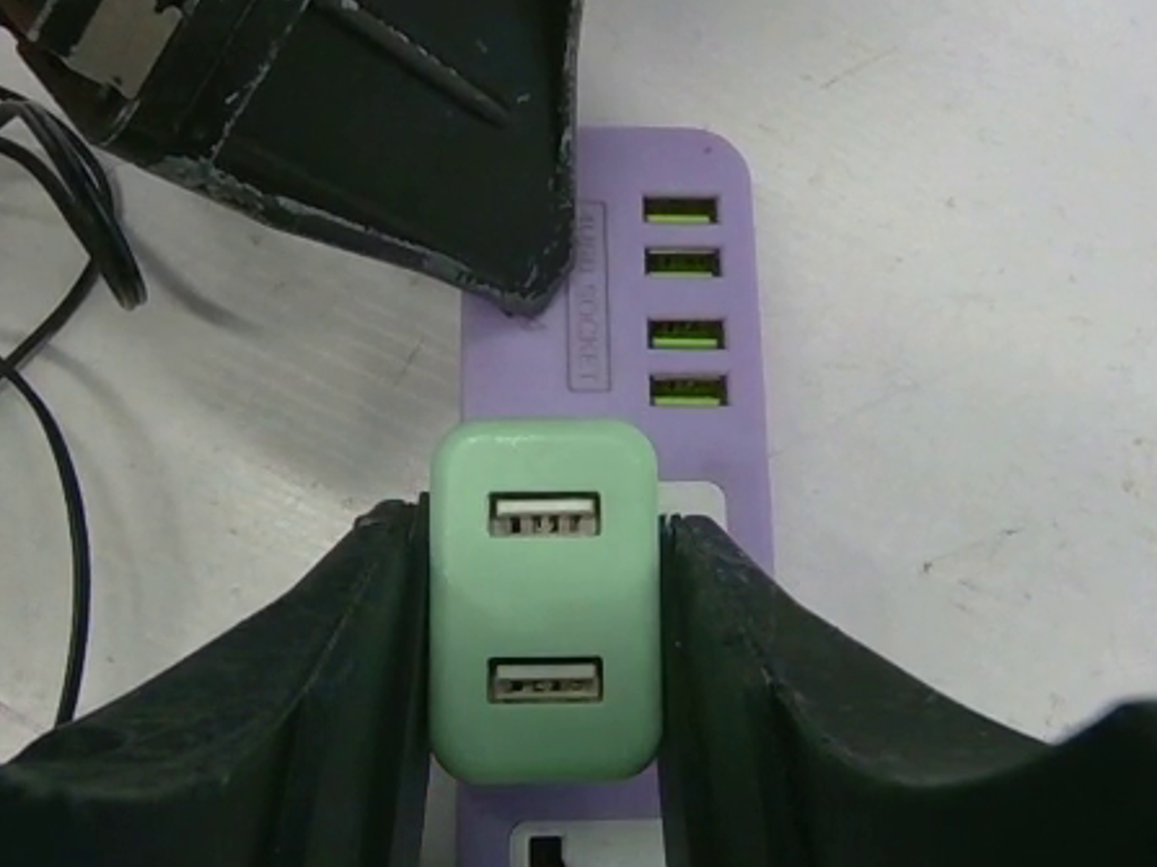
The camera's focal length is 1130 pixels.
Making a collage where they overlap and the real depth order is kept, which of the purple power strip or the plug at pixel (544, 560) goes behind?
The purple power strip.
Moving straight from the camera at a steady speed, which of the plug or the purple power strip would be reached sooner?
The plug.
